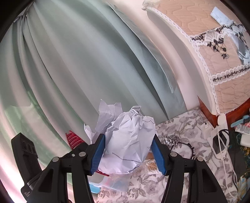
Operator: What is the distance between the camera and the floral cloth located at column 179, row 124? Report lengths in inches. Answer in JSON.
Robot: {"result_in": 18.1}
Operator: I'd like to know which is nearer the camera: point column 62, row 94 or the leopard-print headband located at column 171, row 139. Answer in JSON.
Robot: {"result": "leopard-print headband located at column 171, row 139"}
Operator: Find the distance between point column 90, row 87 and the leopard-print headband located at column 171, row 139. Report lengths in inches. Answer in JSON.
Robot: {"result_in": 18.3}
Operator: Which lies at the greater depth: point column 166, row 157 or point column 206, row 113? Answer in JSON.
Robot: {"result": "point column 206, row 113"}
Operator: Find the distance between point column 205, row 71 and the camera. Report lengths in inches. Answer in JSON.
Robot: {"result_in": 8.1}
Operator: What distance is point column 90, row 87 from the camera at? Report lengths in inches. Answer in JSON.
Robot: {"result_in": 18.4}
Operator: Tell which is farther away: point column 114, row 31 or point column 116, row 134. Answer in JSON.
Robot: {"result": "point column 114, row 31"}
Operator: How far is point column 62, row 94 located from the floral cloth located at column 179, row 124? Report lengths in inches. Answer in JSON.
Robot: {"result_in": 28.3}
